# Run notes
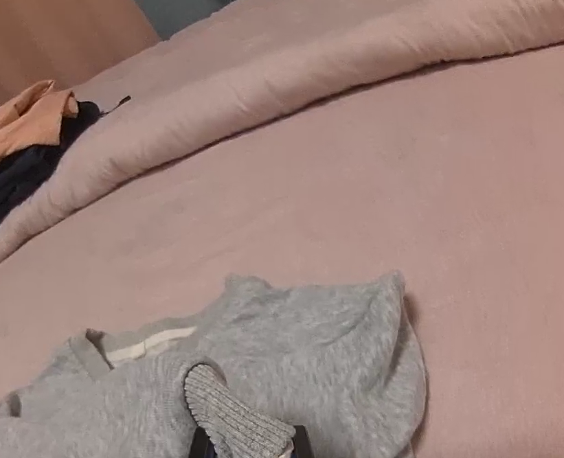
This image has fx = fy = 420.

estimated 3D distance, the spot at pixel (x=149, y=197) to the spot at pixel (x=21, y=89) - 0.97 m.
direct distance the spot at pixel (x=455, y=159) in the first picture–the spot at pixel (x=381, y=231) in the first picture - 0.08 m.
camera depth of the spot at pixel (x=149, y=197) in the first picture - 0.46 m.
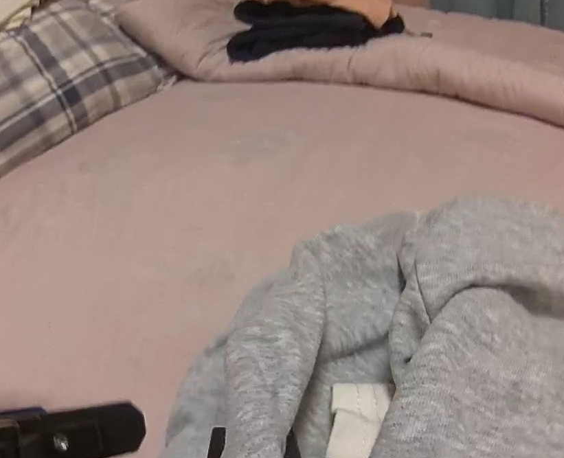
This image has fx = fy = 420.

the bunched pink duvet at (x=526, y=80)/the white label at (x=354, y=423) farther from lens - The bunched pink duvet.
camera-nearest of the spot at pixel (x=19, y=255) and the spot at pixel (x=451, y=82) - The spot at pixel (x=19, y=255).
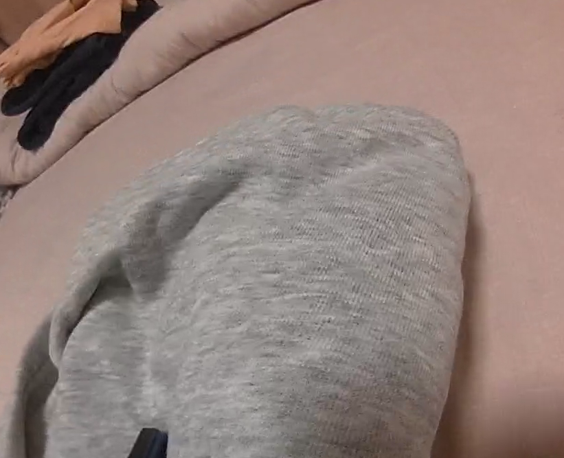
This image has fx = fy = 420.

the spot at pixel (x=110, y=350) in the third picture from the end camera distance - 0.27 m.
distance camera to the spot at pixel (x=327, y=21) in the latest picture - 0.37 m.
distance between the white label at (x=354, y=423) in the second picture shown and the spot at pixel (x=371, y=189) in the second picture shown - 0.26 m.
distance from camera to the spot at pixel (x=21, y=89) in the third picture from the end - 1.07 m.
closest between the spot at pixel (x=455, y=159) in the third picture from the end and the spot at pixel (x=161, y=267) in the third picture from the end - The spot at pixel (x=455, y=159) in the third picture from the end.
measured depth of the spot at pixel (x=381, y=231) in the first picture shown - 0.25 m.
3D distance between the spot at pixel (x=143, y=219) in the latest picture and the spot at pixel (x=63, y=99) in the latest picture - 0.59 m.
